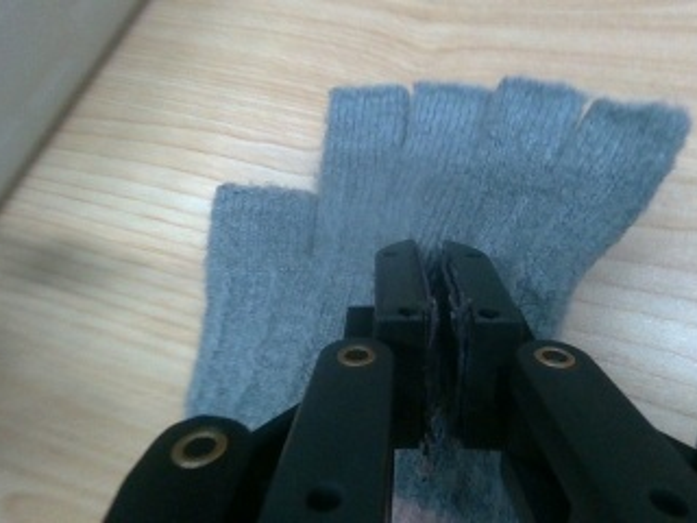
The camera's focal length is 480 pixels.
- farther-by point (173,330) vs the grey glove at pixel (486,153): 1.2 in
- viewer distance to point (600,334): 4.7 in
- point (162,33) depth (from camera): 8.1 in
- point (449,454) depth value: 3.4 in
- spatial distance the grey glove at pixel (486,153) to point (173,330): 4.1 in
- depth at point (125,375): 5.7 in
- closer to camera (point (112,203) vs point (526,417)): Point (526,417)
